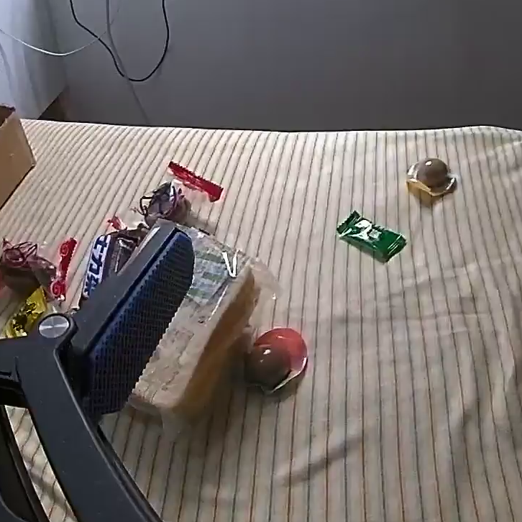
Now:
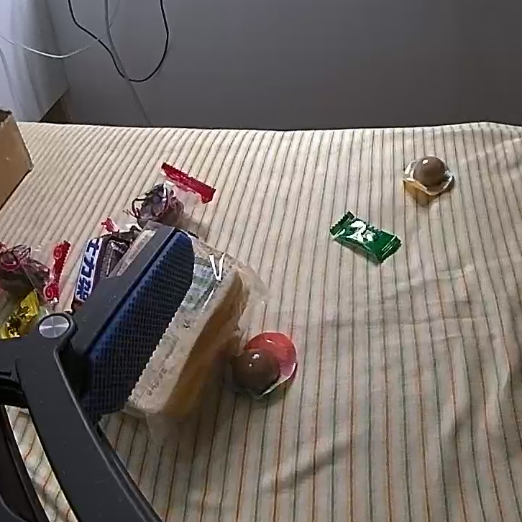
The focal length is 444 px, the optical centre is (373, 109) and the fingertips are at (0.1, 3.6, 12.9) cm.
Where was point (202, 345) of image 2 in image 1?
[215, 340]
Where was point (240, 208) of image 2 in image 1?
[247, 207]
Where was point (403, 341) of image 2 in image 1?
[410, 336]
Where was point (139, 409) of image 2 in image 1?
[152, 405]
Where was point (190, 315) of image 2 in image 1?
[204, 310]
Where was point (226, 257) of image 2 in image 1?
[239, 253]
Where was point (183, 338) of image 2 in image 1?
[198, 333]
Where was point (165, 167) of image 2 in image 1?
[172, 166]
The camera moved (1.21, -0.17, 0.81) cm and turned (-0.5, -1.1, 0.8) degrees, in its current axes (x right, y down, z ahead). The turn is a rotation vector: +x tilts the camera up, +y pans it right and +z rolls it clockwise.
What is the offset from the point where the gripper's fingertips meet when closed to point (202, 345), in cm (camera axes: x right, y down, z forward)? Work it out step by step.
Match in image 1: (215, 340)
Lens distortion: too large to triangulate
Depth ≈ 19.4 cm
Right of the camera ≈ -8.9 cm
Down from the camera ≈ 12.3 cm
Offset = (right, down, depth) - fingertips = (-8.9, 12.3, 19.4) - (0.1, 3.6, 12.9) = (-9.0, 8.7, 6.5) cm
Would the fingertips close on that exact spot? no
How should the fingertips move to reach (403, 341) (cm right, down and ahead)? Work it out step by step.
Match in image 1: (410, 336)
Lens distortion: too large to triangulate
Depth ≈ 24.0 cm
Right of the camera ≈ 1.7 cm
Down from the camera ≈ 13.9 cm
Offset = (right, down, depth) - fingertips = (1.7, 13.9, 24.0) - (0.1, 3.6, 12.9) = (1.6, 10.3, 11.1) cm
Would the fingertips close on that exact spot? no
